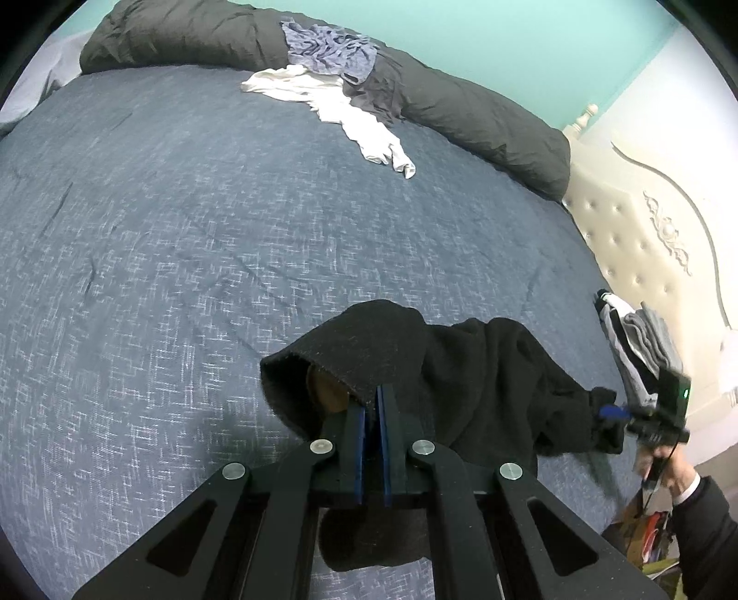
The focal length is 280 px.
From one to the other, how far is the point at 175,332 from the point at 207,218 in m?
0.139

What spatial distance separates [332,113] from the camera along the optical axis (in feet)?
1.613

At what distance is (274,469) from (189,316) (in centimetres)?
19.2

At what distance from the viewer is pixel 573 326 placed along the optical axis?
567mm

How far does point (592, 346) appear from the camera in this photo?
57.9cm

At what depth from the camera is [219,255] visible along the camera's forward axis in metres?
0.249

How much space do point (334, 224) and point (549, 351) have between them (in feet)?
1.452

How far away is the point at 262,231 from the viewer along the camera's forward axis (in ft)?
0.946

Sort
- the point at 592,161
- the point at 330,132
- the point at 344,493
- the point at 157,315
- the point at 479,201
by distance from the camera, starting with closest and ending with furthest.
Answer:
the point at 344,493 < the point at 157,315 < the point at 330,132 < the point at 479,201 < the point at 592,161

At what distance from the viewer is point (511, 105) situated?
750mm

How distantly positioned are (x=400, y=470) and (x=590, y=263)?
3.887ft

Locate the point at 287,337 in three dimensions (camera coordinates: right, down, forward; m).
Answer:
(-0.074, 0.020, 0.246)

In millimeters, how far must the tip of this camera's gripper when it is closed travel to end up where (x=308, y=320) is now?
148

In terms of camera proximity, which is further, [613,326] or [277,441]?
[613,326]

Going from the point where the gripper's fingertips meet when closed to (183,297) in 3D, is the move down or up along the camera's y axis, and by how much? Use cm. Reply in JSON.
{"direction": "up", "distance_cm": 5.0}

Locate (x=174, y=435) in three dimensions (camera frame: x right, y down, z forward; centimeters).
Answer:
(-14.6, 9.0, 16.1)

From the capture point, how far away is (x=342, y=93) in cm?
52.4

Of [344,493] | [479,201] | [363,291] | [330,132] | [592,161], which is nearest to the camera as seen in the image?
[344,493]

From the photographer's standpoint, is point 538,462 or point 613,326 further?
point 613,326

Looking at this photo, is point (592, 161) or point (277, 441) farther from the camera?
point (592, 161)

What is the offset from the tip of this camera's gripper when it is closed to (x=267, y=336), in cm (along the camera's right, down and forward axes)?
(-9.0, -1.6, 10.6)

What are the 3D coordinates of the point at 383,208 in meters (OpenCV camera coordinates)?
(0.021, -0.163, 0.414)

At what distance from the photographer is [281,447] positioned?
0.657ft

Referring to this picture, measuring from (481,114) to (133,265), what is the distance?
990 millimetres

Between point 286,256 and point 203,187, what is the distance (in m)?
0.148

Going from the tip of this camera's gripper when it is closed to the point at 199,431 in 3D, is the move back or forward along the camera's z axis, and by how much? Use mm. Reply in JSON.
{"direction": "forward", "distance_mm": 43}

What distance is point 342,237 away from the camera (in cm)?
34.1
